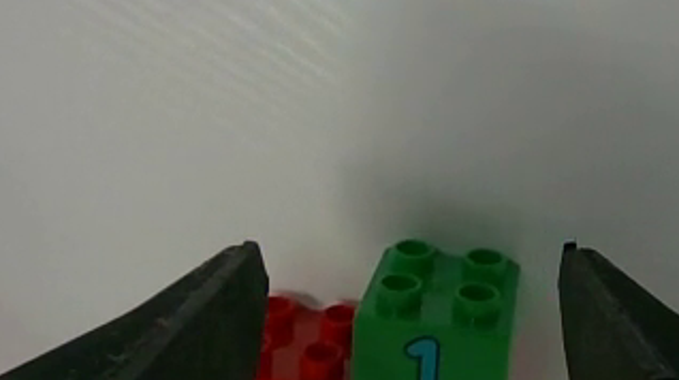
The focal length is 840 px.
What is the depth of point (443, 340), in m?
0.165
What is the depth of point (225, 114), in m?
0.189
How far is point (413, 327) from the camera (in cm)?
16.5
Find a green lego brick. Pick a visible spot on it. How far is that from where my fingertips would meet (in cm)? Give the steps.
Where the fingertips would meet: at (410, 269), depth: about 14.9 cm
Green lego brick: at (436, 312), depth: about 16.9 cm
Forward = object depth - fingertip depth = 16.9 - 14.9 = 2.0 cm
Right of the fingertips: about 0.4 cm
Down from the fingertips: about 1.1 cm
Distance = sqrt(forward^2 + right^2 + down^2) = sqrt(2.0^2 + 0.4^2 + 1.1^2) = 2.3 cm
